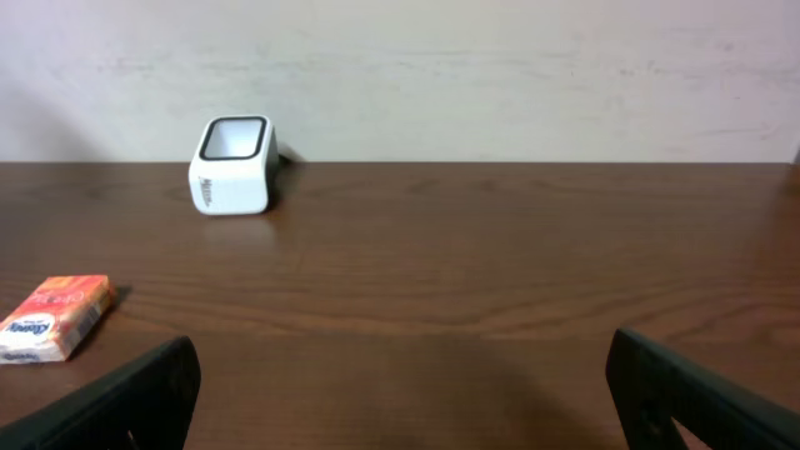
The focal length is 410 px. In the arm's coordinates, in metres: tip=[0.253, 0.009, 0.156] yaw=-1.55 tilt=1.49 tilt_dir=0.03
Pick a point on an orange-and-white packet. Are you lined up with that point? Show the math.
Orange-and-white packet: at (45, 326)
Where the gripper would land if it went straight down: below the picture
Offset right in the picture ~ -0.261 m
Offset up in the picture ~ 0.149 m
Picture right, in the arm's axes = (cos(yaw), sin(yaw)) = (cos(-1.55), sin(-1.55)) = (0.021, -1.000)
Picture up, in the arm's axes = (-sin(yaw), cos(yaw)) = (1.000, 0.021)
Move = offset right * picture right + offset up * picture up = -0.261 * (0.021, -1.000) + 0.149 * (1.000, 0.021) = (0.144, 0.264) m
New position = tip + move = (0.253, 0.009) + (0.144, 0.264) = (0.397, 0.273) m
Length of the move = sqrt(0.144**2 + 0.264**2) = 0.301 m
Lined up (within 0.02 m)? 0.301 >= 0.02, so no
